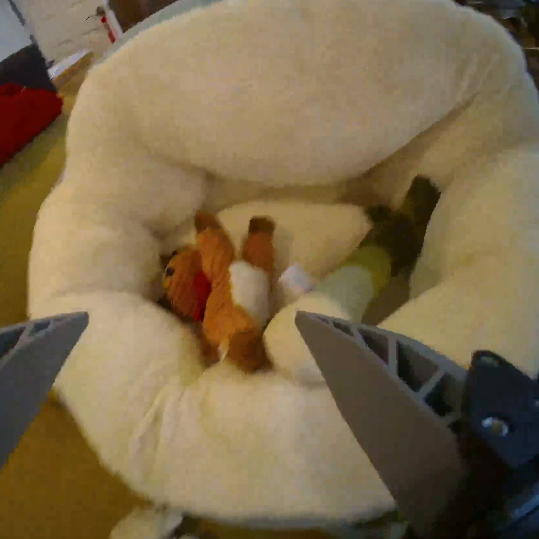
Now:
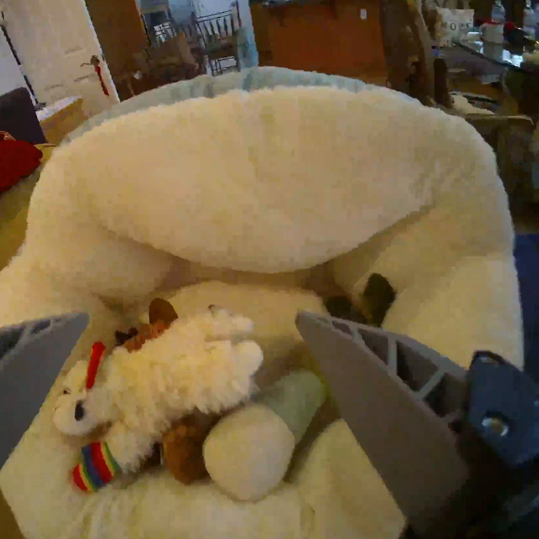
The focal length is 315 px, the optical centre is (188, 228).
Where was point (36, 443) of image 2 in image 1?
[99, 349]
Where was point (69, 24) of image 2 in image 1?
out of view
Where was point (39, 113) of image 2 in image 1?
[49, 71]
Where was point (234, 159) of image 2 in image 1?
[277, 58]
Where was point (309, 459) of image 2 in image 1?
hidden
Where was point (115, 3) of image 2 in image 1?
out of view
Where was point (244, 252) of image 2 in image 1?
[287, 159]
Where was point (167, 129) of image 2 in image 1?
[205, 33]
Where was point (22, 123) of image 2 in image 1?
[35, 81]
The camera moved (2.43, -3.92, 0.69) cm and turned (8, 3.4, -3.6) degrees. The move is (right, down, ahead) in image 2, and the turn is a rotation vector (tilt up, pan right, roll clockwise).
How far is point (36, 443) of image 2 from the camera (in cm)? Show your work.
Match in image 1: (99, 349)
Lens distortion: too large to triangulate
Estimated depth ≈ 20.7 cm
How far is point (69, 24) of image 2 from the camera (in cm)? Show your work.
Match in image 1: out of view, so can't triangulate
Estimated depth ≈ 206.5 cm
